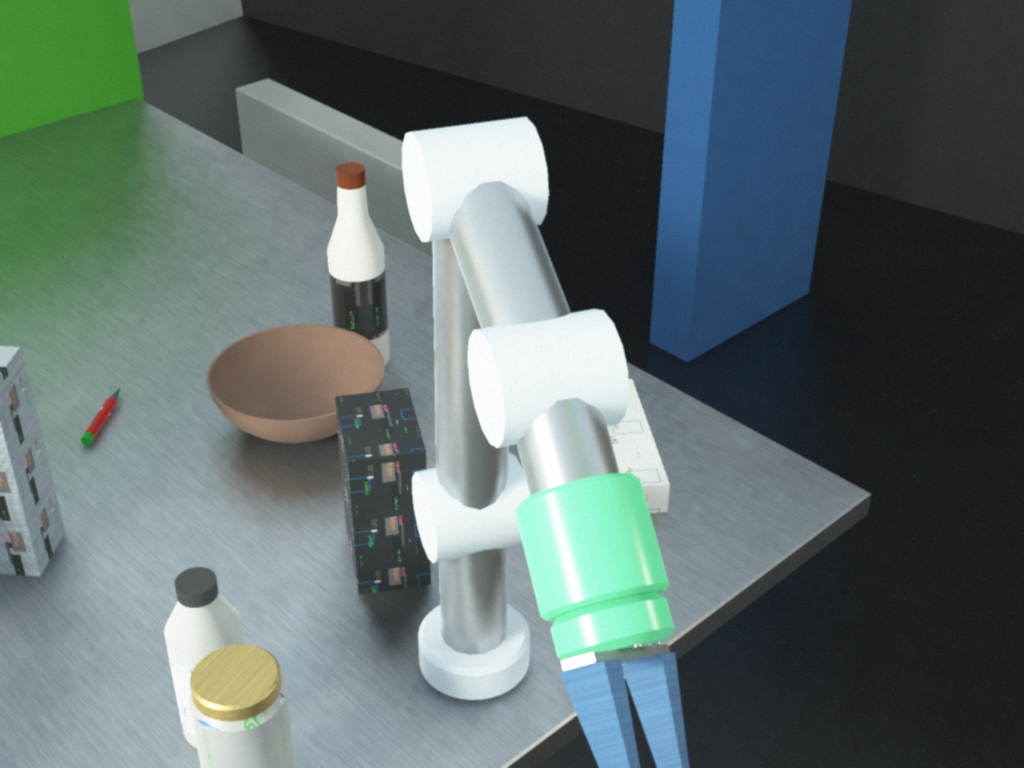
Input: Compute the norm of the vector from the box near (382, 489) to the bottle near (357, 263).
Output: about 0.36 meters
Input: Can you measure the jar near (241, 710) to the surface at (458, 169)?
Output: about 0.39 meters
Input: Of the surface at (370, 198) and the jar near (241, 710), which lies nearer to the camera?
Output: the jar near (241, 710)
Input: i need the depth for the bottle near (357, 263)
Output: about 1.39 meters
Input: Note to self: check how much farther the marker near (100, 419) is from the camera than the box near (382, 489).
Output: about 0.26 meters
Input: Does the surface at (861, 752) appear closer to the camera than the surface at (972, 15) in this picture? True or false?
Output: true
Input: Who's farther from the camera here, the surface at (697, 428) or the surface at (819, 455)?
Output: the surface at (819, 455)
